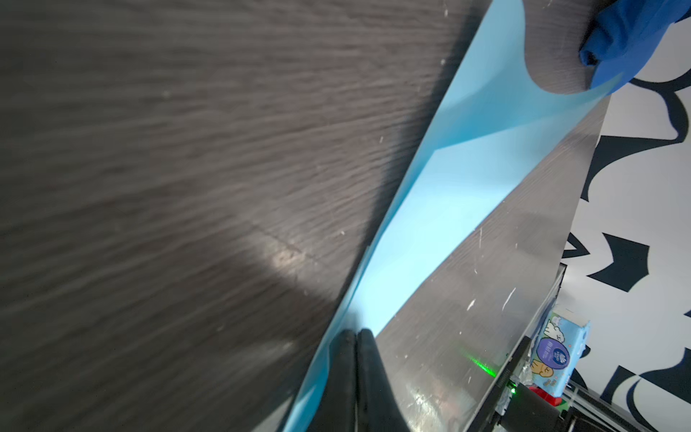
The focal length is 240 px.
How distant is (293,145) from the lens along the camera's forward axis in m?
0.06

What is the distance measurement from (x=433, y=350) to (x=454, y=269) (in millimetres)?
56

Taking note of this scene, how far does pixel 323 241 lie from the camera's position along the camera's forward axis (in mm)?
76

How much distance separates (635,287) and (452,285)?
0.56 meters

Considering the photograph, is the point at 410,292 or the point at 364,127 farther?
the point at 410,292

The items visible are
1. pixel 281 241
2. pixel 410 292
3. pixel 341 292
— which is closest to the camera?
pixel 281 241

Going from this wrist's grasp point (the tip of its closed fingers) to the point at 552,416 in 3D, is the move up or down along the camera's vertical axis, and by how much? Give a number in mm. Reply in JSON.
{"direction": "down", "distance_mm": 204}

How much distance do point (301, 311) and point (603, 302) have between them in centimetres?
68.6

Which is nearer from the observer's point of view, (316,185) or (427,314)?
(316,185)

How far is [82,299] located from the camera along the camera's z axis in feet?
0.14

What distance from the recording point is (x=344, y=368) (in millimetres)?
72

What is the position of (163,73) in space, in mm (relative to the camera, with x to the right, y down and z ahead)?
(-34, -22, 43)

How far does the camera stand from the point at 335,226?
0.08 meters

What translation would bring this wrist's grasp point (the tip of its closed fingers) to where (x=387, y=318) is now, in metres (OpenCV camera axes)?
(0.016, -0.004, 0.016)

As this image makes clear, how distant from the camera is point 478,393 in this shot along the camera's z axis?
296mm

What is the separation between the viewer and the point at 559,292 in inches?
21.69

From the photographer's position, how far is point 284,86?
0.183ft

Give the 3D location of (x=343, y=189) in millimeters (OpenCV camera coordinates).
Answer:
(-3, -5, 75)

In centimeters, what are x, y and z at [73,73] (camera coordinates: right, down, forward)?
(-4.2, -1.9, 3.6)

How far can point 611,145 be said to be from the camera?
41.6 centimetres

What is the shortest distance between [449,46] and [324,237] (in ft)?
0.25

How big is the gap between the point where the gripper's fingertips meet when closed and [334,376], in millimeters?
26

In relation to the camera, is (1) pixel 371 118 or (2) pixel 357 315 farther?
(2) pixel 357 315

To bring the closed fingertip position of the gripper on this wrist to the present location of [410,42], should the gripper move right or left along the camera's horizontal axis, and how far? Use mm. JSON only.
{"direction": "right", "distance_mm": 18}

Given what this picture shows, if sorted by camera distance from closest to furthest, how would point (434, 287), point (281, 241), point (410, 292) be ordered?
point (281, 241) < point (410, 292) < point (434, 287)

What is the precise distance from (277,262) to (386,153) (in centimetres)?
4.8
